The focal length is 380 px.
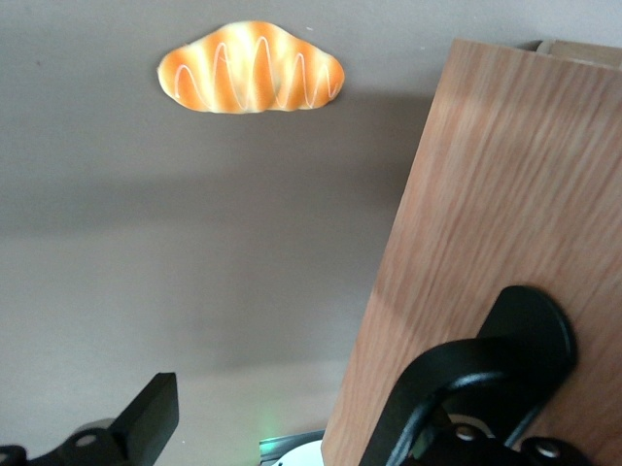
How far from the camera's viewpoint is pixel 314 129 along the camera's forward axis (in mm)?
332

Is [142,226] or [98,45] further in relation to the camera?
[142,226]

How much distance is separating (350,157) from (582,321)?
271 mm

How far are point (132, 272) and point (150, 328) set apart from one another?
7.9 centimetres

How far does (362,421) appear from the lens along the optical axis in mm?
213

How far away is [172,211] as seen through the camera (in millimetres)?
345

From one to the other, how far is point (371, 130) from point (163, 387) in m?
0.279

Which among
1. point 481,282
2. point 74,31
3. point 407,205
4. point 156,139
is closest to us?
point 481,282

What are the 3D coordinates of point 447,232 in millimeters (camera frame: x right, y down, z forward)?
(55, -3, 155)

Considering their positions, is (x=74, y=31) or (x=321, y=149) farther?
(x=321, y=149)

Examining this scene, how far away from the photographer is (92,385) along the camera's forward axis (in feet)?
1.454

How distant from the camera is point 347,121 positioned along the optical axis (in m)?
0.334

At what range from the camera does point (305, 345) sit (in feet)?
1.570

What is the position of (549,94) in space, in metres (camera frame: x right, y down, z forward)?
(0.074, -0.045, 0.118)

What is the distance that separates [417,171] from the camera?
176 mm

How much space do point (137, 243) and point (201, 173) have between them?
9.5 cm

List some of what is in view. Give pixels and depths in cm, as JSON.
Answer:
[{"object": "handle", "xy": [487, 379], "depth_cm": 11.3}]

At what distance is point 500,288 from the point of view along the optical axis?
0.130 metres
